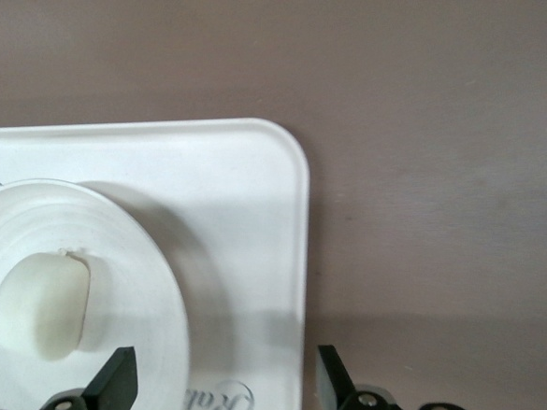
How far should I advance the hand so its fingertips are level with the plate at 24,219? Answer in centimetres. The plate at 24,219 lies ahead of the gripper tips, along the gripper axis, by 10 cm.
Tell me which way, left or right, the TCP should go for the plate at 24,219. To grasp the plate at 24,219, the jaws have to slide left.
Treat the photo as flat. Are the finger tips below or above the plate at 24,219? The finger tips appear below the plate at 24,219 in the photo.
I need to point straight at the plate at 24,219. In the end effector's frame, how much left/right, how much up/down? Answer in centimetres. In the gripper's own frame, pointing the fingers straight at the plate at 24,219 calls for a shift of 15 cm to the left and 5 cm up.
